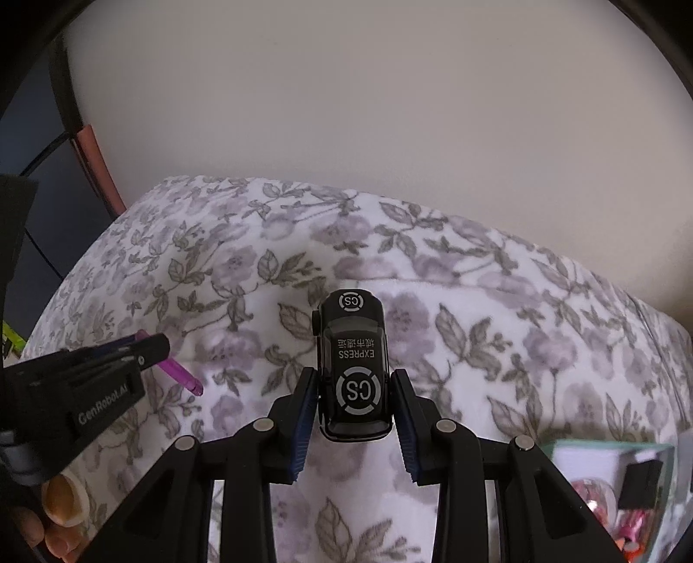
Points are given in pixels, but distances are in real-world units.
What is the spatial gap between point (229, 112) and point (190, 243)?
26.7 centimetres

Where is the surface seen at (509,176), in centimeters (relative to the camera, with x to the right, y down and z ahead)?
(19.7, -16.1, 26.2)

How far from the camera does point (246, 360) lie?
9.04 inches

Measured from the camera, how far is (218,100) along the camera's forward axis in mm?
348

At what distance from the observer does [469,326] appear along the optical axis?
9.07 inches

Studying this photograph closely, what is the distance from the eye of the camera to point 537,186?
0.249 m

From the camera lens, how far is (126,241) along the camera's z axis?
384mm

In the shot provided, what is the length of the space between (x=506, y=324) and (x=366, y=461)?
17.8 cm

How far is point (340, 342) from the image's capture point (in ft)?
0.357

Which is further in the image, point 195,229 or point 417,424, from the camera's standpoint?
point 195,229

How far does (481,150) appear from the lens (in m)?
0.257

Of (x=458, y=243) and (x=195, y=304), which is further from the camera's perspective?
(x=458, y=243)

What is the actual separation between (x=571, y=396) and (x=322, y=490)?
23.6cm

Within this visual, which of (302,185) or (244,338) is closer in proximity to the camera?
(244,338)

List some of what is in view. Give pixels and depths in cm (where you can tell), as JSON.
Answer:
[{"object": "pale green box", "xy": [605, 447]}, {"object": "lighter", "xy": [180, 373], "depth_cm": 16.9}, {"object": "black toy car", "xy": [353, 368], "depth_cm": 10.3}]

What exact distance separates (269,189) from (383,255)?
249 mm

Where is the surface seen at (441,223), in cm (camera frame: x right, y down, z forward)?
(11.5, -10.5, 31.7)

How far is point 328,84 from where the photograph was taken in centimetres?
27.3
